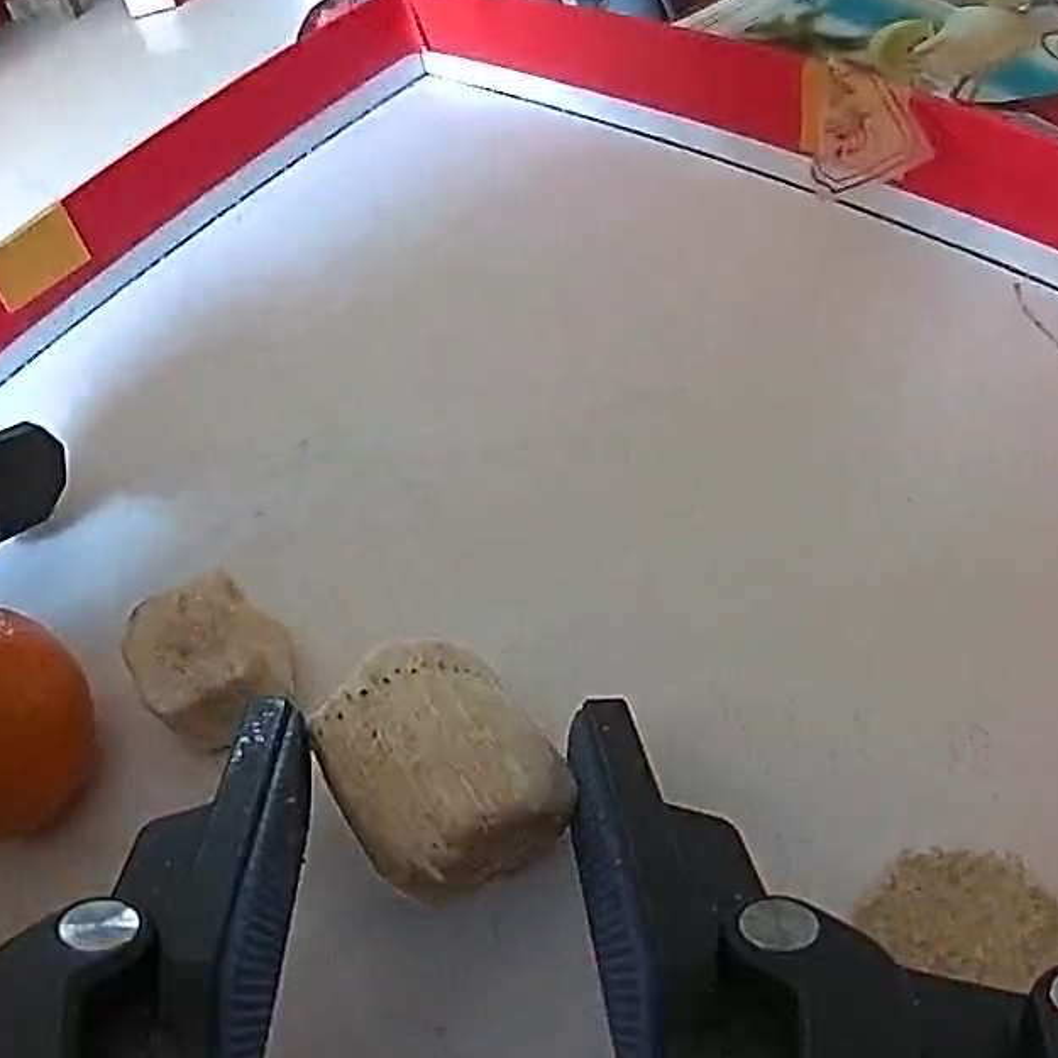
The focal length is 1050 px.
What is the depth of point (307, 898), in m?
0.128
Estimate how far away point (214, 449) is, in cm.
19.3
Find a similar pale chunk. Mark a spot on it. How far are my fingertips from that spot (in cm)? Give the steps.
Where the fingertips would meet: pixel (444, 745), depth: about 12.9 cm
Similar pale chunk: pixel (207, 664), depth: about 13.9 cm
Forward = object depth - fingertip depth = 13.9 - 12.9 = 1.0 cm
Right of the fingertips: about -3.2 cm
Down from the fingertips: about -0.8 cm
Distance = sqrt(forward^2 + right^2 + down^2) = sqrt(1.0^2 + (-3.2)^2 + (-0.8)^2) = 3.4 cm
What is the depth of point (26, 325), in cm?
23.2
